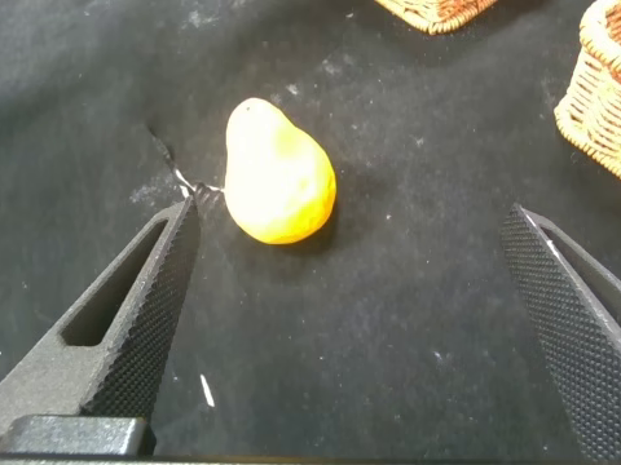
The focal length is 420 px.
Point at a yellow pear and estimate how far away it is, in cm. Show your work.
Position in the image: (280, 180)
Edges: (277, 243), (283, 114)
Size in the image = sqrt((283 - 277)^2 + (243 - 114)^2) = 129 px
True size: about 7.5 cm
Depth = focal length * true size / size in the image = 420 * 7.5 / 129 = 24.4 cm
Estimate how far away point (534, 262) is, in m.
0.11
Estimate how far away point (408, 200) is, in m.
0.27
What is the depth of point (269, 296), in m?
0.26
